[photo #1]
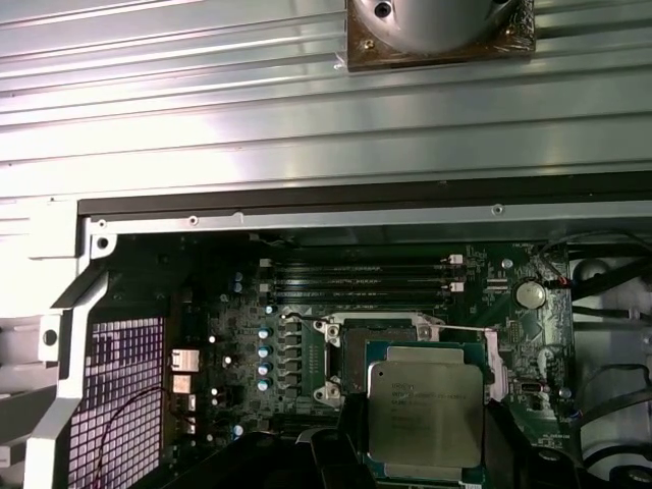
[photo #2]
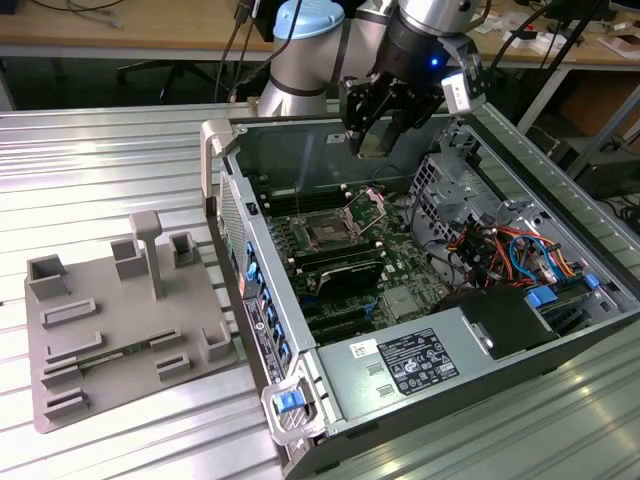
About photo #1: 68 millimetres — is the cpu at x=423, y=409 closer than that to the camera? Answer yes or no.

no

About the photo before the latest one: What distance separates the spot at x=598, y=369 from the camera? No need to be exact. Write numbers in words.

two hundred ninety-one millimetres

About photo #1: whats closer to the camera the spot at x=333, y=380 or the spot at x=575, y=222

the spot at x=575, y=222

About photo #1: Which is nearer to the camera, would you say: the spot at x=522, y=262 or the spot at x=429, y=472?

the spot at x=429, y=472

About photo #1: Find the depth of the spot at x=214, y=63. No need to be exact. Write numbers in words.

three hundred eighty-nine millimetres

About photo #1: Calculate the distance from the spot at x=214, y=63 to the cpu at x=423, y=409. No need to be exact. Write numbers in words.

three hundred sixty-nine millimetres

